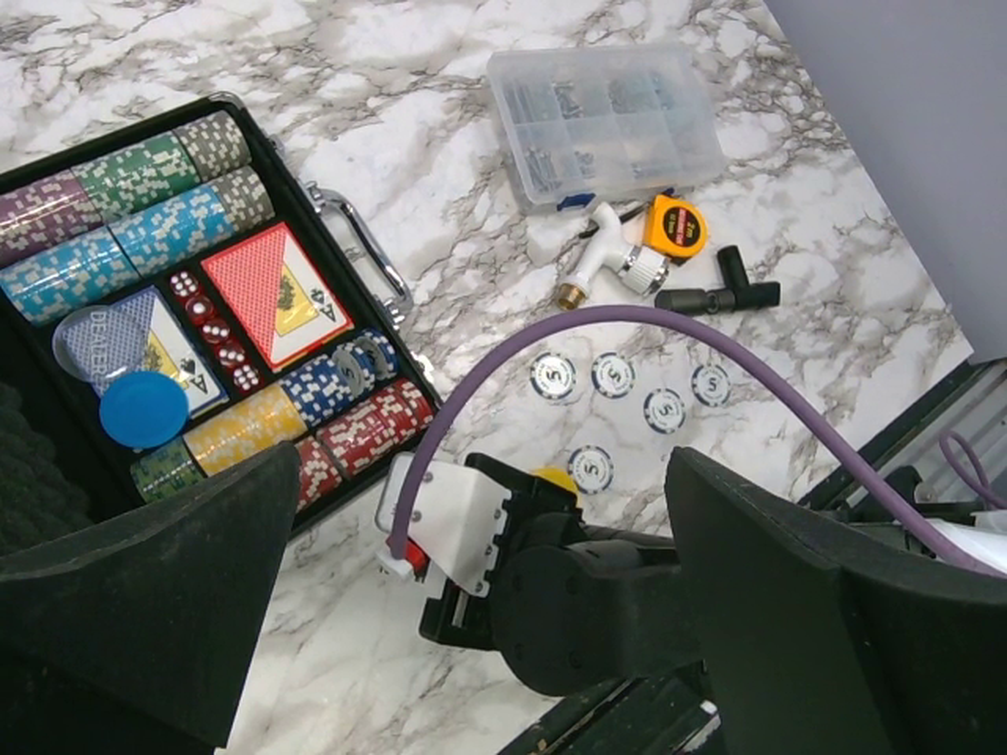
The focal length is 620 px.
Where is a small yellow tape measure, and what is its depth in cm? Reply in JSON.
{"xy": [677, 227], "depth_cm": 56.5}
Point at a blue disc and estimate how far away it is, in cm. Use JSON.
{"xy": [145, 408], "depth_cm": 38.9}
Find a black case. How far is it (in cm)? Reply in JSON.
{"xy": [60, 405], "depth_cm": 36.8}
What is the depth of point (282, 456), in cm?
14.1
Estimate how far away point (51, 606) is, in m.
0.07
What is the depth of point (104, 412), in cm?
38.0
